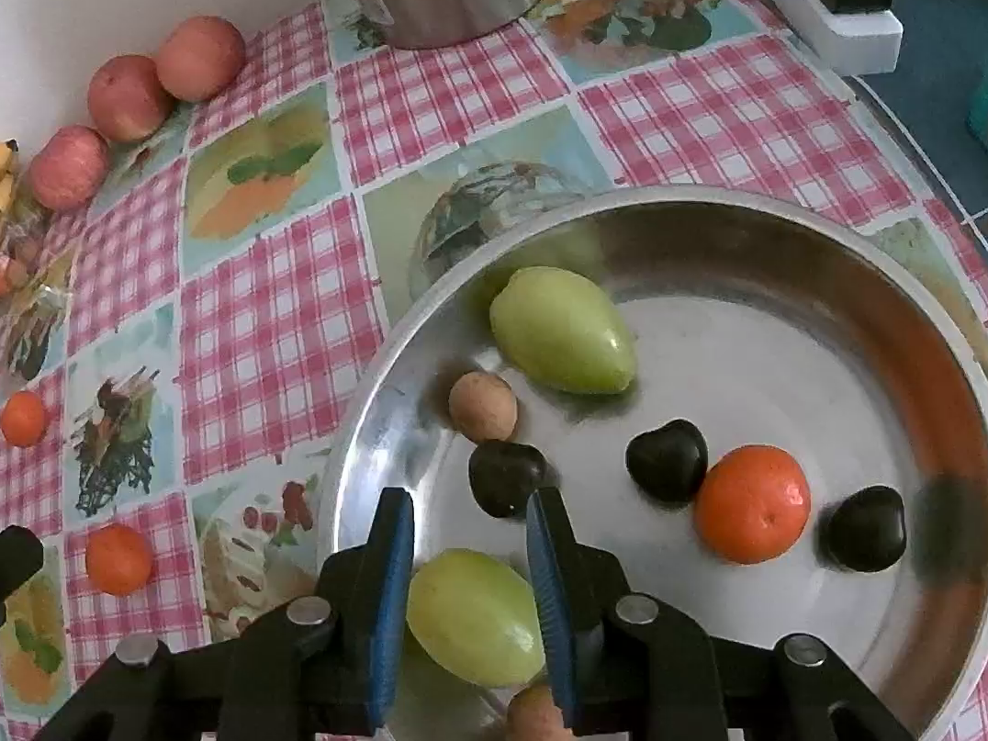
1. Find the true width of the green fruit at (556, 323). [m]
0.037 meters
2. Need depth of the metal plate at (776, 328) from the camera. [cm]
17.9 centimeters
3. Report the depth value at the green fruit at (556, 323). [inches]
6.9 inches
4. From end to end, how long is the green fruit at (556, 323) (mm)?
52 millimeters
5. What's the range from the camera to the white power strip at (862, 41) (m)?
0.187 meters
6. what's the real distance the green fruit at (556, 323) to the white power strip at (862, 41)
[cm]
21.4 centimeters
